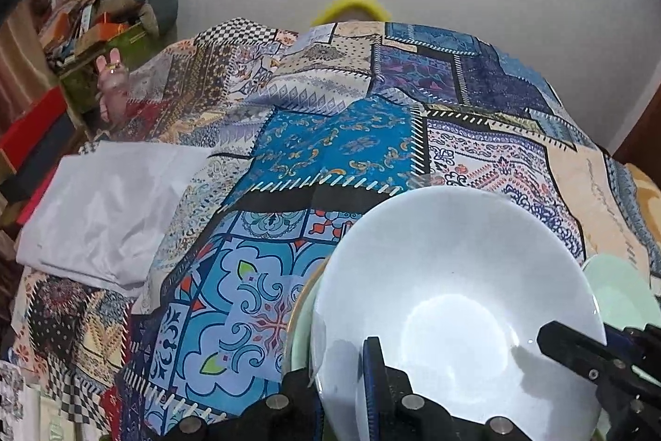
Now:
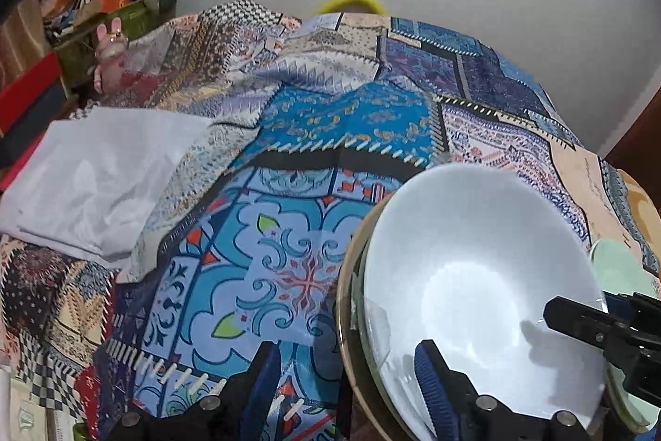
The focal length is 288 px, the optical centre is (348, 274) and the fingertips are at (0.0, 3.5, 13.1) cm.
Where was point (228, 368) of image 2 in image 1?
[213, 399]
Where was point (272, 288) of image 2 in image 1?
[248, 331]
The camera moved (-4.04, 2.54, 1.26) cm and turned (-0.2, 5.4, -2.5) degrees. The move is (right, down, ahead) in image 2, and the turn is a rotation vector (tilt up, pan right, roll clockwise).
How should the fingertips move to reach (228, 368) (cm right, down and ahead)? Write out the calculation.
In image 1: (213, 399)
Lens distortion: too large to triangulate
Estimated depth ≈ 13.1 cm
Right of the camera ≈ -6.1 cm
Down from the camera ≈ 4.7 cm
Offset = (right, down, depth) - fingertips = (-6.1, 4.7, 13.1) - (0.0, 3.5, 13.1) = (-6.1, 1.2, 0.0) cm
Would the fingertips close on that exact spot? no
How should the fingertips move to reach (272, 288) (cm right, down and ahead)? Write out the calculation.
In image 1: (248, 331)
Lens distortion: too large to triangulate
Estimated depth ≈ 15.6 cm
Right of the camera = (x - centre x) × depth / focal length = (272 - 348) × 15.6 / 288 = -4.1 cm
Down from the camera = (y - centre y) × depth / focal length = (288 - 274) × 15.6 / 288 = 0.8 cm
Offset = (right, down, depth) - fingertips = (-4.1, 0.8, 15.6) - (0.0, 3.5, 13.1) = (-4.1, -2.7, 2.5) cm
Would the fingertips close on that exact spot? no
